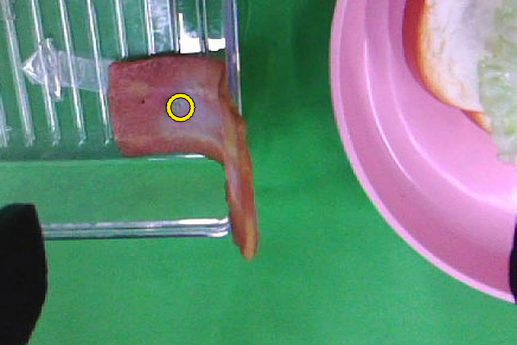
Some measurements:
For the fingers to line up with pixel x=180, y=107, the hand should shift 1.5 in to the left.
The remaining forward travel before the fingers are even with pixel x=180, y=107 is 4.8 in.
